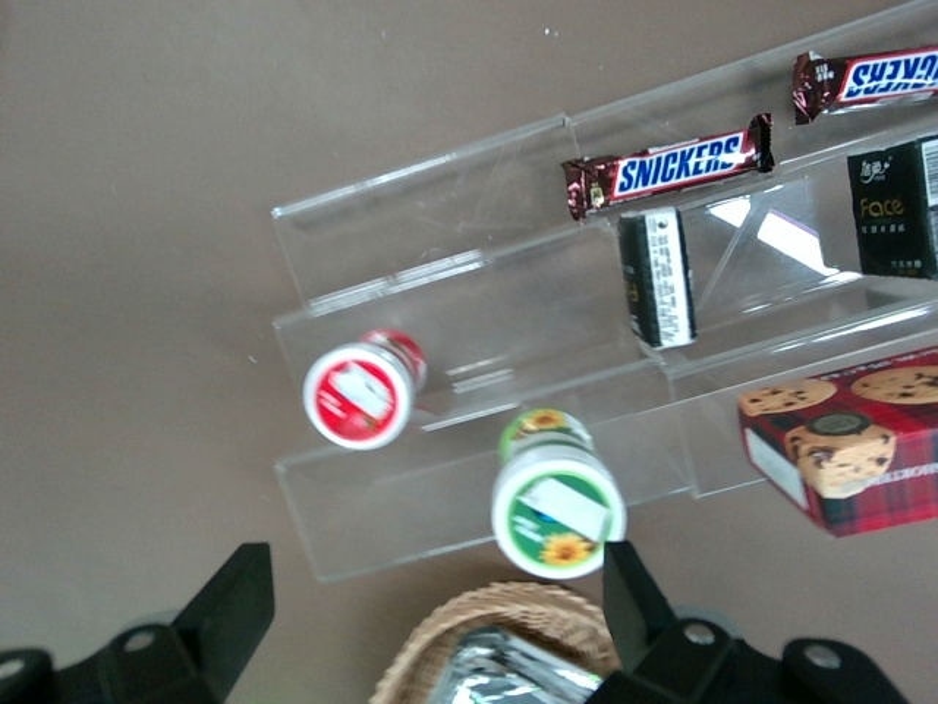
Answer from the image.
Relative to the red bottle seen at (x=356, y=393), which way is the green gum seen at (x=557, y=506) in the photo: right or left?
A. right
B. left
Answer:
A. right
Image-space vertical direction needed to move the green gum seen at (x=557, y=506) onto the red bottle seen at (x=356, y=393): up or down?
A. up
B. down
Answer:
A. up
